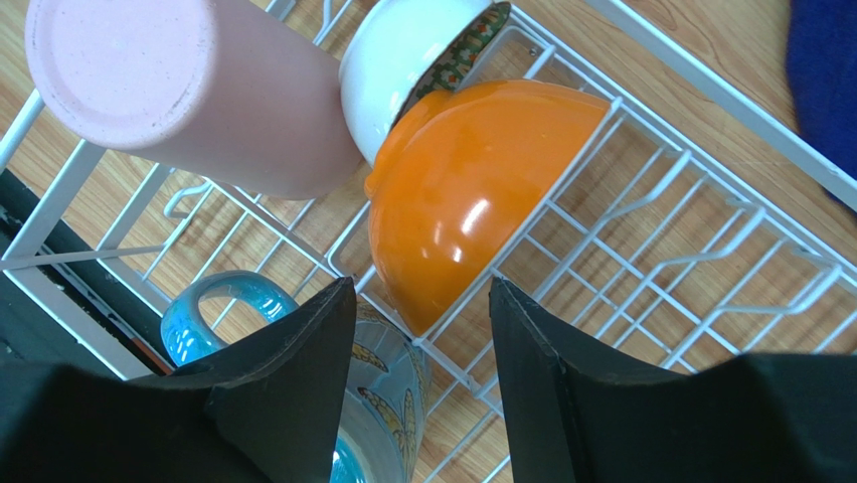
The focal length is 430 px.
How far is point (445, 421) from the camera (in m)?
0.30
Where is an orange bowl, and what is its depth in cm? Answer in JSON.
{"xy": [480, 148], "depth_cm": 13.6}
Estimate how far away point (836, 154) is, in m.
0.24
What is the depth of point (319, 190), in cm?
23.2
